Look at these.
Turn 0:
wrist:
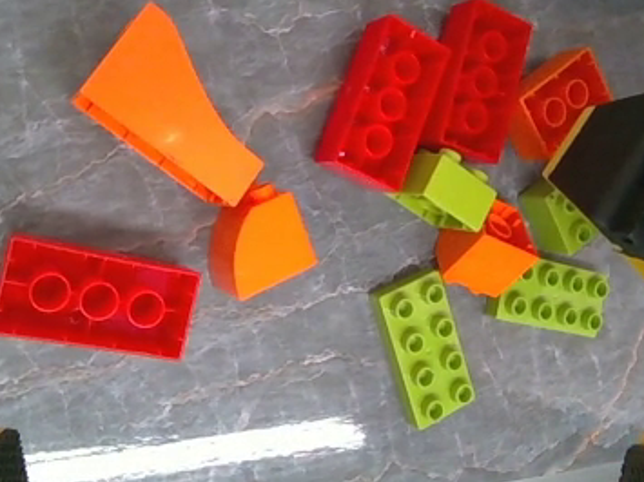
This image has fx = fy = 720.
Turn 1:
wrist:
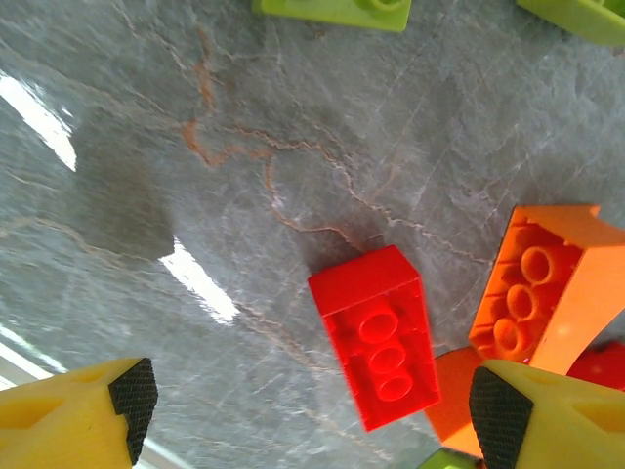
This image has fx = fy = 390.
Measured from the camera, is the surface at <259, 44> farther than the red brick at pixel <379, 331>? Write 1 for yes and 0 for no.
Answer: 0
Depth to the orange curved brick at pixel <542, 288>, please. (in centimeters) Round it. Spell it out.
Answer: thirteen centimetres
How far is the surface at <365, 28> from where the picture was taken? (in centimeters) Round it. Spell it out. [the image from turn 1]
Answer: ten centimetres
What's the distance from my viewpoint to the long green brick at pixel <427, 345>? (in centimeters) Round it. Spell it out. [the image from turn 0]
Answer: thirty-one centimetres
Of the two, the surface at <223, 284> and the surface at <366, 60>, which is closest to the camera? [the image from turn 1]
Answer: the surface at <366, 60>
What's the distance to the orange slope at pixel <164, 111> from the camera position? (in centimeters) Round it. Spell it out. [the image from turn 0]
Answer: twenty-three centimetres
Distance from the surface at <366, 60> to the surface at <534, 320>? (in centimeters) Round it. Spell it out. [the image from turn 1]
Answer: ten centimetres
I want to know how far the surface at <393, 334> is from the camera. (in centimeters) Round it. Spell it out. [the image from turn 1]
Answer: thirteen centimetres
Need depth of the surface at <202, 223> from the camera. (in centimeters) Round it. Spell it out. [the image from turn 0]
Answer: twenty-seven centimetres
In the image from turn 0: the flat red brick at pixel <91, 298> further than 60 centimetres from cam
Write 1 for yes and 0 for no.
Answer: 0
